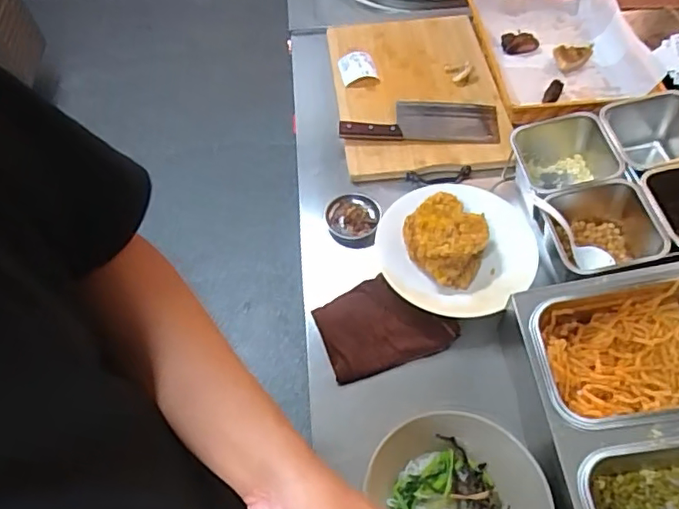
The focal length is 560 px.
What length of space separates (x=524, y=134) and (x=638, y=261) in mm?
274

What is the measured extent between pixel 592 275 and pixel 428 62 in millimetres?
584

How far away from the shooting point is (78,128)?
0.400m

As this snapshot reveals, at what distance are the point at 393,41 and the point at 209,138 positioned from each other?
1234 mm

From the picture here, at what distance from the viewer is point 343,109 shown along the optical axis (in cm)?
111.8

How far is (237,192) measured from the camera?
2099 millimetres

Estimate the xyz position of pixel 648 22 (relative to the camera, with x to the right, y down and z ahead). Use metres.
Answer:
(0.618, -0.464, 1.123)

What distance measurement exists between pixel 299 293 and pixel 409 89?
2.819ft

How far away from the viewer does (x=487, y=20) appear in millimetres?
1168

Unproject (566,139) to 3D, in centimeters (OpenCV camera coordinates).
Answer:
(35.9, -18.1, 88.6)

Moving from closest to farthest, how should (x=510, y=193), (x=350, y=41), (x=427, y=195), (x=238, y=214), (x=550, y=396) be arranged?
(x=550, y=396) < (x=427, y=195) < (x=510, y=193) < (x=350, y=41) < (x=238, y=214)

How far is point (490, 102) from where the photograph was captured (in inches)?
41.80

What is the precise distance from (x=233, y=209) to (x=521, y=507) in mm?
1624

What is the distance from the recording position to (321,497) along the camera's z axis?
0.382 metres

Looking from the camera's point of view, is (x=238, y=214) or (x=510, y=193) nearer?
(x=510, y=193)

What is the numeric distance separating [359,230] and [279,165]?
114.3 cm

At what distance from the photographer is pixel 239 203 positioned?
2081 millimetres

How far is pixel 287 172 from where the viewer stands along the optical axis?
1.974 metres

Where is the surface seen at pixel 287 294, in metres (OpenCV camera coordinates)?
(-0.166, 0.129, 1.790)

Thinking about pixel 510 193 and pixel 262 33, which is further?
pixel 262 33

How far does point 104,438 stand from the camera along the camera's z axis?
1.101 ft

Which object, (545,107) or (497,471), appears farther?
(545,107)

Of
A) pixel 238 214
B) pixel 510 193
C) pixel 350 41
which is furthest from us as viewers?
pixel 238 214
